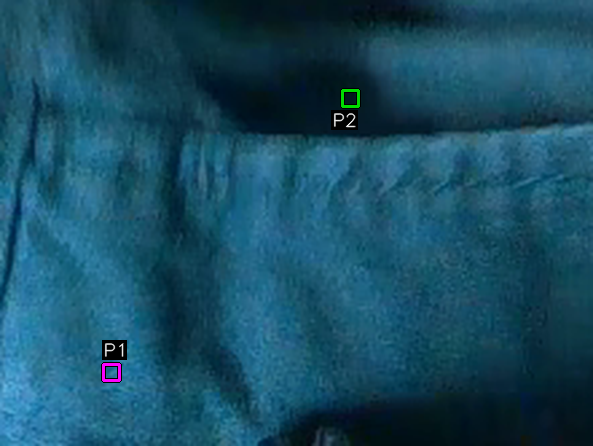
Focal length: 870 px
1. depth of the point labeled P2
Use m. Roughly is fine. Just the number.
0.19
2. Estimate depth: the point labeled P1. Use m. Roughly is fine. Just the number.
0.19
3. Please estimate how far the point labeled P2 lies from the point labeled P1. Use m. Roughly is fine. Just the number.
0.08
